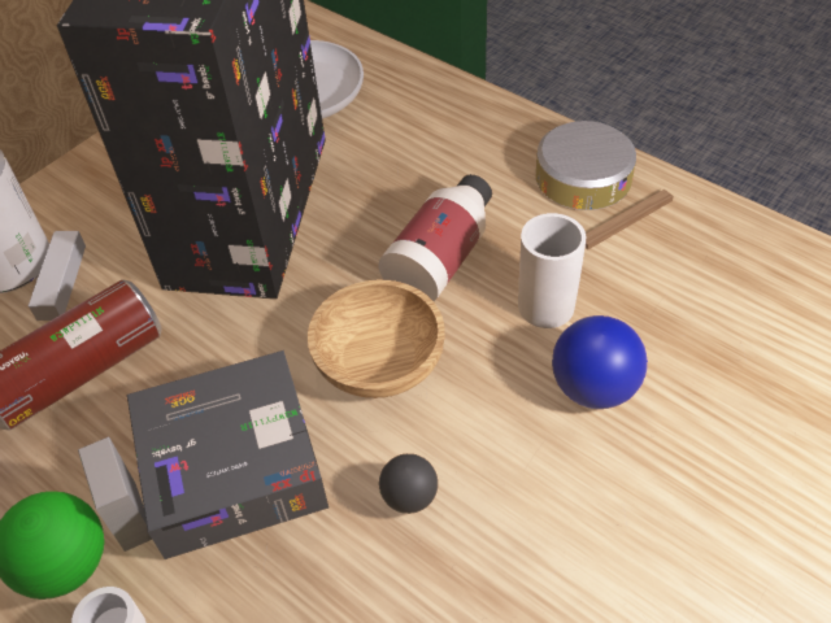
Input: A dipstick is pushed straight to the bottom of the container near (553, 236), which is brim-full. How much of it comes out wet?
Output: 7.7 cm
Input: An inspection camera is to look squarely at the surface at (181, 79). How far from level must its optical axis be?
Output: 0°
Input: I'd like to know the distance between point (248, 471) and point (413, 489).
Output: 10.8 cm
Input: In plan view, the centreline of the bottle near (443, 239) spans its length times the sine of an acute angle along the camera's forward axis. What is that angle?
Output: 60°
